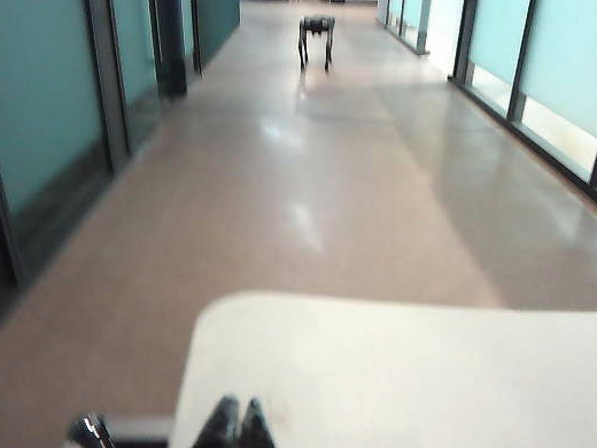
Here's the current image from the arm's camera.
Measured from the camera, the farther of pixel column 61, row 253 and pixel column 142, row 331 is pixel column 61, row 253.
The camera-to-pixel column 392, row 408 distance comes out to 0.32 m.
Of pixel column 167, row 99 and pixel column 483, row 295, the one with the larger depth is pixel column 167, row 99.
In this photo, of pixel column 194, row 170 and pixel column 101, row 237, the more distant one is pixel column 194, row 170.
